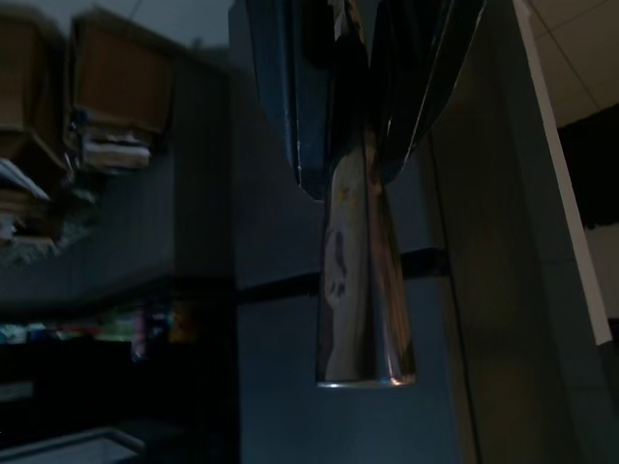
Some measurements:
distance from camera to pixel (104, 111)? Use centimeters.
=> Depth: 89.9 cm.
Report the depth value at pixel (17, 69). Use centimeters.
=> About 90.3 cm.
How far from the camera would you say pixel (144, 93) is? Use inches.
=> Approximately 38.0 in.
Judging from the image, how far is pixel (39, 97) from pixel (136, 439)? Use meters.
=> Around 0.862 m, point to point.
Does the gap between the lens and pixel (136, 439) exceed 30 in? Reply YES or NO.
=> YES
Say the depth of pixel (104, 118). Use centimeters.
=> Roughly 90.1 cm from the viewpoint.
